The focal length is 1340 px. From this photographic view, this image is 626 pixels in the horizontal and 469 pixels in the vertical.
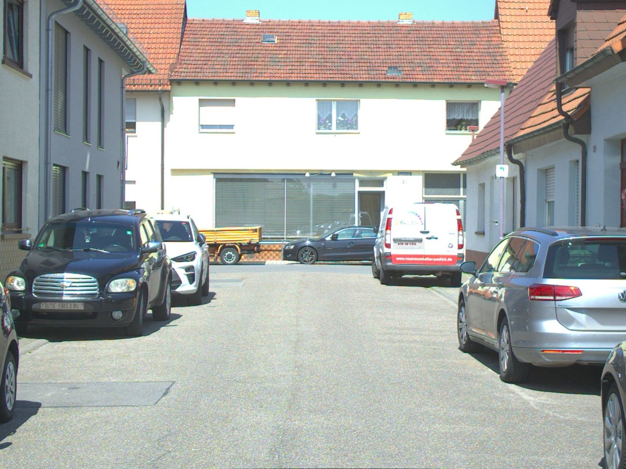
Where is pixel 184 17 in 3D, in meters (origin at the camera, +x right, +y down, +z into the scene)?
(-5.01, -8.40, 52.09)

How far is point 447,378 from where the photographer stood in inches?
504

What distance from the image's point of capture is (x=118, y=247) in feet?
62.3

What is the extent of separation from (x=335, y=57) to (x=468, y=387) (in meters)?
38.8

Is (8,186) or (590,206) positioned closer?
(8,186)

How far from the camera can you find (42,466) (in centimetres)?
844

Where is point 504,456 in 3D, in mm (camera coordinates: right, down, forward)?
(1251, 1442, 8739)

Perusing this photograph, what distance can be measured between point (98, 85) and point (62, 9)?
5228 mm

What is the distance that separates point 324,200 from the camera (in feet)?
161

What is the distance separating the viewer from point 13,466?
27.7 feet

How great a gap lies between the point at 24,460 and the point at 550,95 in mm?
23611

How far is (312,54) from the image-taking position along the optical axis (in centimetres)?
5040

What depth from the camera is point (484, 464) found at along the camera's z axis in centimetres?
850

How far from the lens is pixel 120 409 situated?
35.7ft

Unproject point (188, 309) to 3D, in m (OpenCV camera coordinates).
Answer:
(-2.08, 1.24, 22.38)

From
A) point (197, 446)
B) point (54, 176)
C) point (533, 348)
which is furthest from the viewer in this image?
point (54, 176)

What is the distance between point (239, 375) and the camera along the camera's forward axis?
42.8 ft

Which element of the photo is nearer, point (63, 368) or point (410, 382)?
point (410, 382)

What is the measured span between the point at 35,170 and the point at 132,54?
11.2m

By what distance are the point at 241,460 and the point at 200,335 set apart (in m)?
9.05

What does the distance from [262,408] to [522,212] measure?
21.3 metres

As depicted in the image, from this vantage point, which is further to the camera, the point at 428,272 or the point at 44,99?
the point at 428,272

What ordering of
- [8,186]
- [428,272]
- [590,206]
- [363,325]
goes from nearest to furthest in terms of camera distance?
[363,325] < [8,186] < [590,206] < [428,272]
